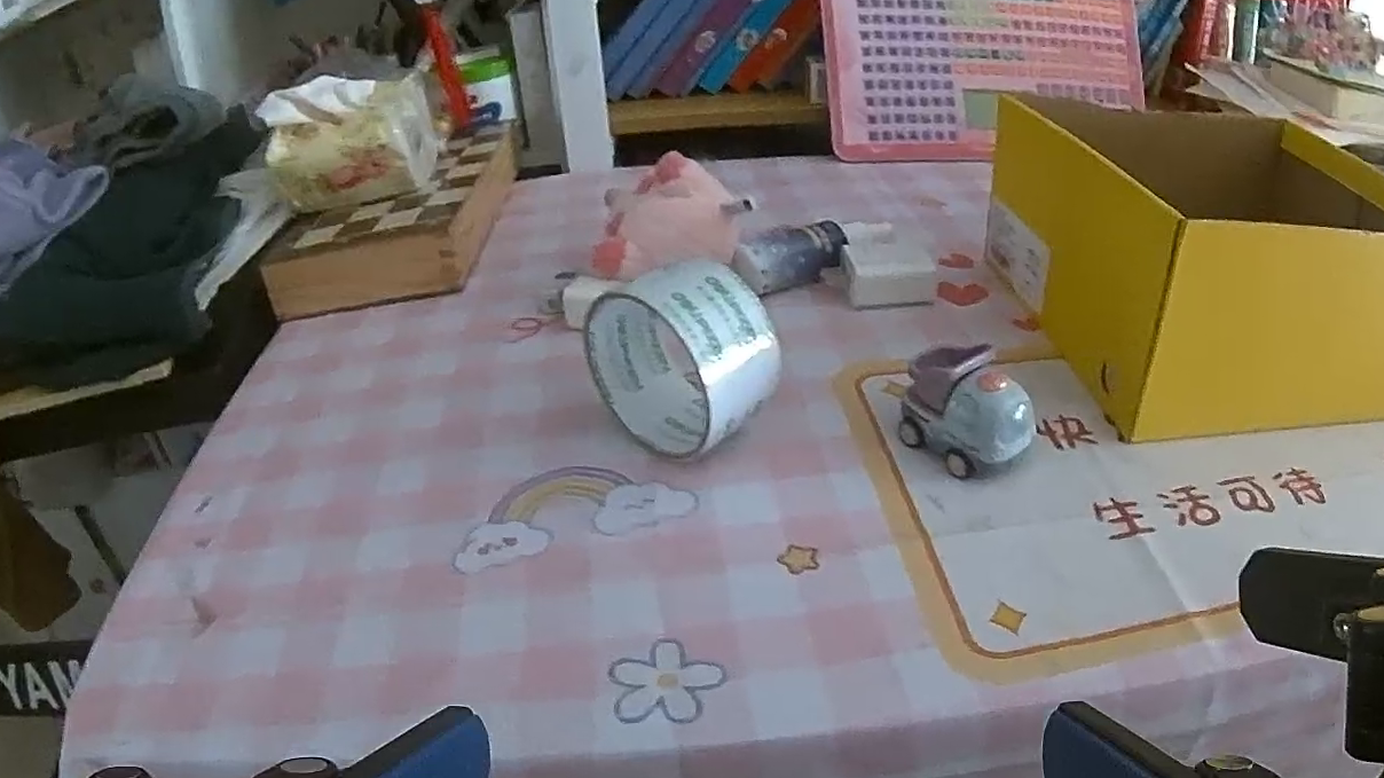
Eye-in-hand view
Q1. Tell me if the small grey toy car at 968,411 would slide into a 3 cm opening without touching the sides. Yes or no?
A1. no

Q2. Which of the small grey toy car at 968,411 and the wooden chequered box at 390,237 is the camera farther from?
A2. the wooden chequered box

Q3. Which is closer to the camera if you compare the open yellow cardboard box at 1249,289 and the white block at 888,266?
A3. the open yellow cardboard box

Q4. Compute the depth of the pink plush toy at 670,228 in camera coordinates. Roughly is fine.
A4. around 46 cm

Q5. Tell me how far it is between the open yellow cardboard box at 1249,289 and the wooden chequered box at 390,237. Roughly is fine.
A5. around 51 cm

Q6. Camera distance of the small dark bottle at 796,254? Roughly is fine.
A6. around 50 cm

